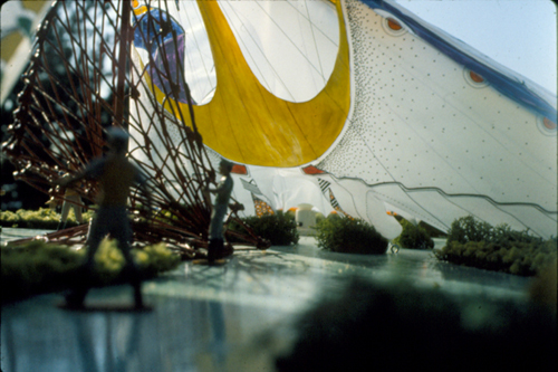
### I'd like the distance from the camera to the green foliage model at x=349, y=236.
15.0 centimeters

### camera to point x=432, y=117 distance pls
14.3 centimeters

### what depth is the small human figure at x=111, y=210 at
10.4 centimeters

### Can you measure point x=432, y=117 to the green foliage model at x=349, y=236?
5.5 centimeters

